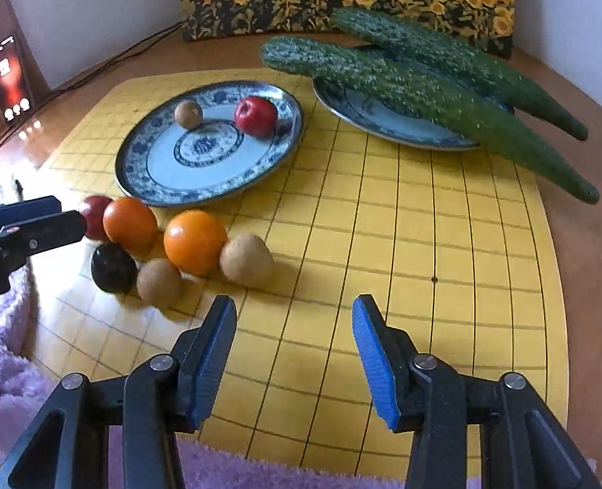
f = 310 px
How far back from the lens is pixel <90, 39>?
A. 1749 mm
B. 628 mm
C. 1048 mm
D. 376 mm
D. 376 mm
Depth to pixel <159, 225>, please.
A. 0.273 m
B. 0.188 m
B. 0.188 m
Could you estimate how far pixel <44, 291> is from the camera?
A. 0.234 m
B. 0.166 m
B. 0.166 m
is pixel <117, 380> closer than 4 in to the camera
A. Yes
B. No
A. Yes
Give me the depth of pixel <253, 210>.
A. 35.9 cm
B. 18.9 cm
B. 18.9 cm
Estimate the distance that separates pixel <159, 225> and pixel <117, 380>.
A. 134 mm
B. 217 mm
A. 134 mm
